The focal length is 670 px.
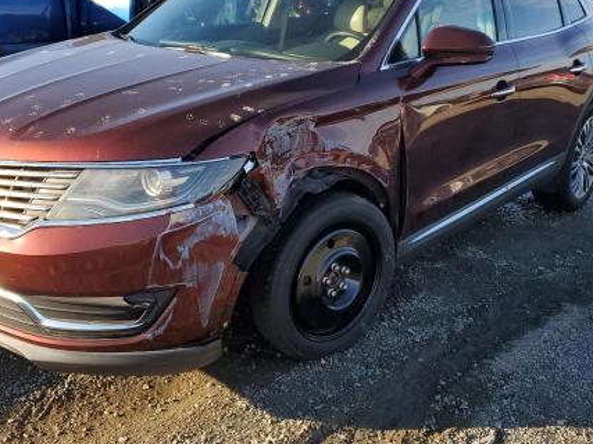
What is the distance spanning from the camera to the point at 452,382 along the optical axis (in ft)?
9.83

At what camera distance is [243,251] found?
96.3 inches

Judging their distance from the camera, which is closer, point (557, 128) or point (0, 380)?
point (0, 380)

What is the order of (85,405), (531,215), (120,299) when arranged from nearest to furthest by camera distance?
(120,299), (85,405), (531,215)

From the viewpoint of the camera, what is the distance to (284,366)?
9.85 feet

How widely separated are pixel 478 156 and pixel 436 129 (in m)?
0.52

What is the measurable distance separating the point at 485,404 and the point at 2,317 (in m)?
1.94

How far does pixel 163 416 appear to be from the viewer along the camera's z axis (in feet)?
8.79

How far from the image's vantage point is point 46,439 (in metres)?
2.52

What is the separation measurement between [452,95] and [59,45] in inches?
84.0

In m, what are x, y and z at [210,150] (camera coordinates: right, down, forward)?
(-0.30, -0.25, 2.32)

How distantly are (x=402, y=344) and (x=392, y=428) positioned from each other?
60 cm

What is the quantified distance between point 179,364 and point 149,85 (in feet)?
3.64

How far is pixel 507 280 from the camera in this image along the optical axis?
13.1ft

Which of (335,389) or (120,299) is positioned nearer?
(120,299)

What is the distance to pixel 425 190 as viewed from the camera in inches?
132

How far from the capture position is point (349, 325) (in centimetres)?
311

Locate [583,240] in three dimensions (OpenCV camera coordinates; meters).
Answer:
(1.95, 0.12, 4.70)

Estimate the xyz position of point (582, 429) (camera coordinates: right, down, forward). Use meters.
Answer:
(1.12, 0.81, 2.76)

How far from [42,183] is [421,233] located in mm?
1913

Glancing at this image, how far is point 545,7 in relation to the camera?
14.4 feet

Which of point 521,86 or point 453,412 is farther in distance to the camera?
point 521,86

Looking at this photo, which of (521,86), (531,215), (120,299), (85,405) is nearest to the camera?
(120,299)
